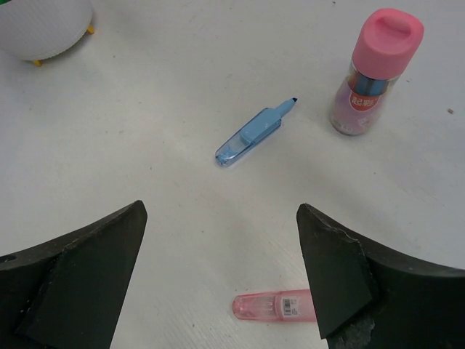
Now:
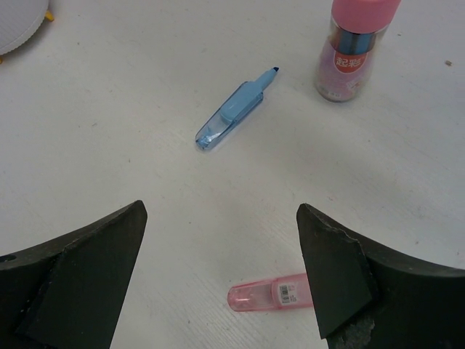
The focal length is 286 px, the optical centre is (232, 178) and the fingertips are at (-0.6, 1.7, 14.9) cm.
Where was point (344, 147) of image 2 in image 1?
[351, 176]
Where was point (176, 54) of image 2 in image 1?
[203, 75]
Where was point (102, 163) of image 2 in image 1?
[125, 168]
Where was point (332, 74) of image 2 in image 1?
[346, 110]
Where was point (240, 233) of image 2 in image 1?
[249, 246]
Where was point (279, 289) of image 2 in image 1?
[282, 302]
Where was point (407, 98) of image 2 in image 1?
[411, 138]
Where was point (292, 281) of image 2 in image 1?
[295, 295]
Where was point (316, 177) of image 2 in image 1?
[323, 201]
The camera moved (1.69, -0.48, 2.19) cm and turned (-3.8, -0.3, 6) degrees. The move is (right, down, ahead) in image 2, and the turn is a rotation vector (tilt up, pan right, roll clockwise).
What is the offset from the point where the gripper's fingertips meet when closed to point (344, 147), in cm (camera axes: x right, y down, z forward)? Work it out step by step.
Same point in image 1: (351, 176)
Lens distortion: small
Without the rotation = (351, 176) rotated by (3.8, 0.3, -6) degrees = (351, 144)
Shift in x = 351 − 344 = 7 px, too small to triangulate
Estimated depth ≈ 26.9 cm
Right of the camera = (x − centre x) × depth / focal length = (344 − 232) × 26.9 / 286 = 10.5 cm
Down from the camera = (y − centre y) × depth / focal length = (147 − 178) × 26.9 / 286 = -2.9 cm
Offset = (right, down, depth) − fingertips = (10.5, -2.9, 26.9) − (-0.6, 1.7, 14.9) = (11.1, -4.6, 12.0) cm
Between the fingers? no
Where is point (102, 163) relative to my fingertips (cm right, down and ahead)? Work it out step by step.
Same point in image 1: (125, 168)
Lens distortion: small
Without the rotation = (125, 168) rotated by (3.8, 0.3, -6) degrees = (125, 160)
Shift in x = 125 − 102 = 23 px
Pixels from centre = 125 − 232 = -107 px
Depth = (focal length × move right − pixels from centre × move ahead) / shift = (286 × 1.69 − (-107) × 2.19) / 23 = (483.34 − (-234.33)) / 23 = 717.67 / 23 = 31.2 cm
Right of the camera = (x − centre x) × depth / focal length = (102 − 232) × 31.2 / 286 = -14.2 cm
Down from the camera = (y − centre y) × depth / focal length = (163 − 178) × 31.2 / 286 = -1.6 cm
Offset = (right, down, depth) − fingertips = (-14.2, -1.6, 31.2) − (-0.6, 1.7, 14.9) = (-13.6, -3.3, 16.3) cm
Between the fingers? no
